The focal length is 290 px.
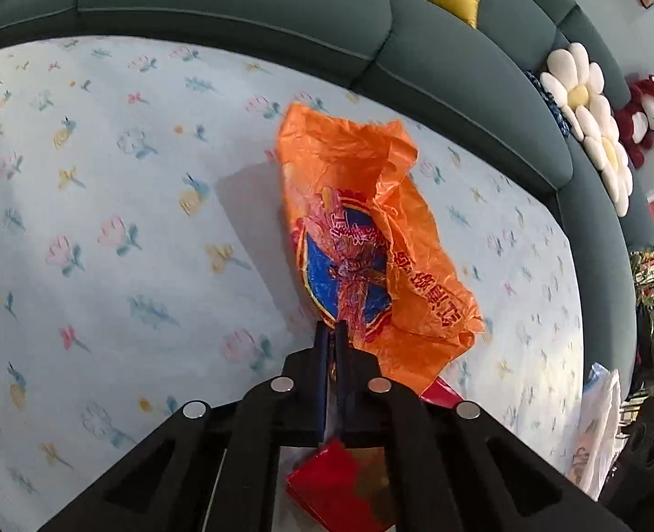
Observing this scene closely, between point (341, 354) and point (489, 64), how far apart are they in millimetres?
746

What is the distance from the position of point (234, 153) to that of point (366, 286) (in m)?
0.10

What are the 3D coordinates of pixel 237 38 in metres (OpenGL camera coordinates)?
(-0.168, 0.414, -0.380)

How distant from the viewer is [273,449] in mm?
56

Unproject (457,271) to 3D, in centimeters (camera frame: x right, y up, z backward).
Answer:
(8.5, -0.4, -17.3)

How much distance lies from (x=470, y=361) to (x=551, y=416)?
0.16 m

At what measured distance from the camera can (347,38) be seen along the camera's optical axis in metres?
0.39

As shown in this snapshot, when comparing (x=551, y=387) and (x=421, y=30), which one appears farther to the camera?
(x=421, y=30)

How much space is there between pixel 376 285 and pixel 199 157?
0.11m

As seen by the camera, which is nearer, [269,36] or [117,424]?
[117,424]

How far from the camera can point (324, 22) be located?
36.6 cm

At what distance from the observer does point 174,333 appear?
0.10m

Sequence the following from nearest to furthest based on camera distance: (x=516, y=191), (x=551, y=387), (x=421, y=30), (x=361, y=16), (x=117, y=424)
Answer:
(x=117, y=424)
(x=551, y=387)
(x=516, y=191)
(x=361, y=16)
(x=421, y=30)

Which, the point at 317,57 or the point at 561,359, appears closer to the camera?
the point at 561,359

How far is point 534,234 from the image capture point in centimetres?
23.6

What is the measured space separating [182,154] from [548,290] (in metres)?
0.32

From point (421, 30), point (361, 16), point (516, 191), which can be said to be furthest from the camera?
point (421, 30)

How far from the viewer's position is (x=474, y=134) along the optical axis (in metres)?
0.54

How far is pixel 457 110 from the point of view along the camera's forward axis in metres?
0.49

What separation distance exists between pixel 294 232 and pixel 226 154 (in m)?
0.06

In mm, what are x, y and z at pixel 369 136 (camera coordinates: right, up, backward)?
(19, 60, -122)

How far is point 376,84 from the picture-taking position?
0.48 m

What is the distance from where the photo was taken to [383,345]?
124 millimetres
